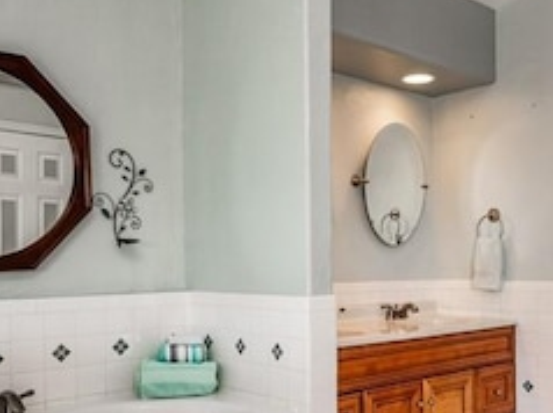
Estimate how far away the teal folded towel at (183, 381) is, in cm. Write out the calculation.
Edge pixels: (135, 379), (219, 379)
Actual span: about 30.1 cm
Apparent span = 219 - 135 = 84 px
Focal length: about 630 px
Depth = focal length * actual span / apparent span = 630 * 30.1 / 84 = 225.8 cm
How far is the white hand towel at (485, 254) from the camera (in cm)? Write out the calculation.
Edge pixels: (487, 218), (487, 291)
Actual span: about 38.5 cm
Apparent span = 291 - 218 = 73 px
Depth = focal length * actual span / apparent span = 630 * 38.5 / 73 = 332.3 cm
